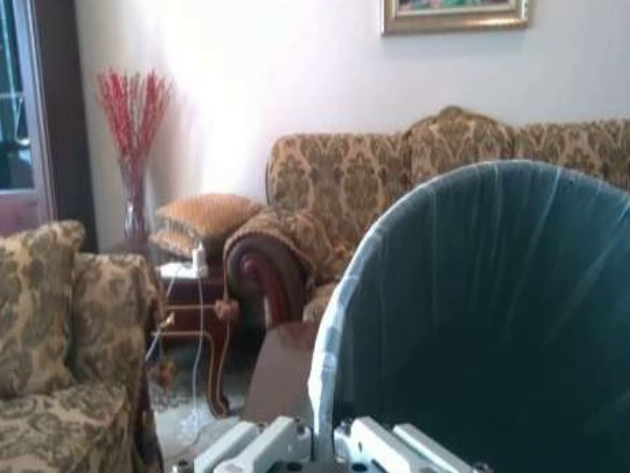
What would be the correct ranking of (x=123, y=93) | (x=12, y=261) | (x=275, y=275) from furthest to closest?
1. (x=123, y=93)
2. (x=275, y=275)
3. (x=12, y=261)

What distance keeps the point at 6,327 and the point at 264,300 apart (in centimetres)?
92.2

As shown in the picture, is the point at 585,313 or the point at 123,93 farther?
the point at 123,93

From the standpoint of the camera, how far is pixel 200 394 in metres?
2.086

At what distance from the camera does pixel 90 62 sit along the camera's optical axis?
2.644 m

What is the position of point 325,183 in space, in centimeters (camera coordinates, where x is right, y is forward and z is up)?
(5.3, 236.8, 20.8)

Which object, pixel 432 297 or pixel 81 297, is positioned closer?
pixel 432 297

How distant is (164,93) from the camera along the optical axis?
8.659ft

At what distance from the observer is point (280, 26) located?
260.6 cm

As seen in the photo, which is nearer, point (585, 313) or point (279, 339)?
point (585, 313)

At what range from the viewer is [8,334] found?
114.9cm

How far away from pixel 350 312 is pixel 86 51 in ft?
9.627

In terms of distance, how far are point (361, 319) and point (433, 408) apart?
0.086 m

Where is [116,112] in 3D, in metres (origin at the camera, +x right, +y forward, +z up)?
(-1.096, 2.417, 0.512)

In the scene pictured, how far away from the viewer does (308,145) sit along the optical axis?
2394mm

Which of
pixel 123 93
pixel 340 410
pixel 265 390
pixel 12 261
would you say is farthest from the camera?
pixel 123 93

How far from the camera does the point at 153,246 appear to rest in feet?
7.864

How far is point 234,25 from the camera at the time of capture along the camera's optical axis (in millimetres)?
2610

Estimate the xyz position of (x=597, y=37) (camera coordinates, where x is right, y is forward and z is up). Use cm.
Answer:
(157.1, 257.8, 82.8)

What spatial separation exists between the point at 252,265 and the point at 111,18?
1.641 metres

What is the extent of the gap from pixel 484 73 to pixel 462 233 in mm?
2620

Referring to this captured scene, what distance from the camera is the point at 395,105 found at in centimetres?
264.2

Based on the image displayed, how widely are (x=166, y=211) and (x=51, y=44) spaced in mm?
925
